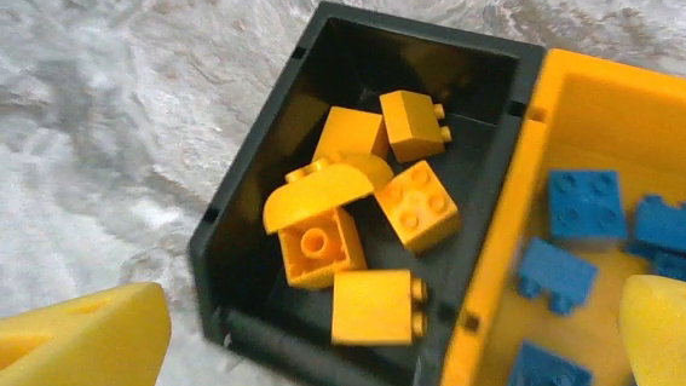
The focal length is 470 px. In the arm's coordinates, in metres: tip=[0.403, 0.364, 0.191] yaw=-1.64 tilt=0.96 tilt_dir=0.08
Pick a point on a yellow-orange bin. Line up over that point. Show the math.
Yellow-orange bin: pixel (581, 111)
Going straight down, the gripper lands at: (446, 337)
Offset right in the image ≈ 0.069 m
Offset up in the image ≈ 0.098 m
Image right, in the arm's axes = (cos(yaw), sin(yaw)) = (cos(-1.64), sin(-1.64)) = (-0.069, -0.998)
Image up, in the arm's axes = (-sin(yaw), cos(yaw)) = (0.998, -0.069)
Move = offset right × image right + offset up × image up = 0.069 × (-0.069, -0.998) + 0.098 × (0.998, -0.069) = (0.093, -0.076) m
New position = tip + move = (0.403, 0.364) + (0.093, -0.076) = (0.496, 0.288) m
Length of the move = √(0.093² + (-0.076)²) = 0.120 m
Lined up before the move (within 0.02 m)? 0.120 ≥ 0.02, so no
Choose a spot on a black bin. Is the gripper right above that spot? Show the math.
Black bin: pixel (243, 234)
Going straight down, the gripper lands at: (446, 337)
Offset right in the image ≈ -0.098 m
Offset up in the image ≈ 0.050 m
Image right, in the arm's axes = (cos(yaw), sin(yaw)) = (cos(-1.64), sin(-1.64)) = (-0.069, -0.998)
Image up, in the arm's axes = (-sin(yaw), cos(yaw)) = (0.998, -0.069)
Move = offset right × image right + offset up × image up = -0.098 × (-0.069, -0.998) + 0.050 × (0.998, -0.069) = (0.057, 0.094) m
New position = tip + move = (0.403, 0.364) + (0.057, 0.094) = (0.460, 0.458) m
Length of the move = √(0.057² + 0.094²) = 0.110 m
Lined up (within 0.02 m)? 0.110 ≥ 0.02, so no
